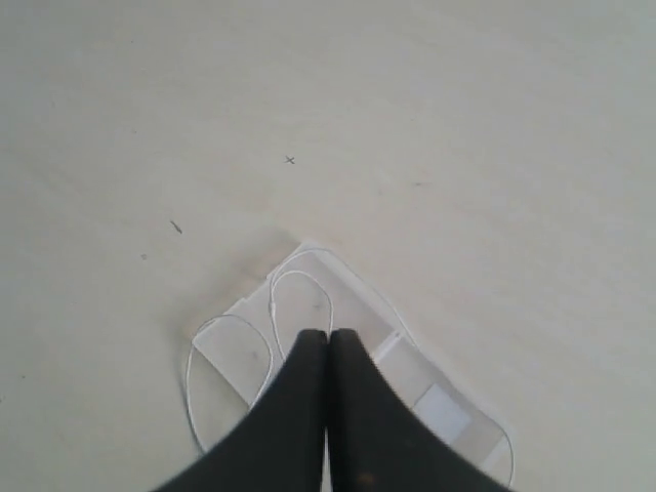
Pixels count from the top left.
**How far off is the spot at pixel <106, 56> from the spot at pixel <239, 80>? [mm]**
About 126 mm.

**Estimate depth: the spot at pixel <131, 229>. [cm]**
39.3 cm.

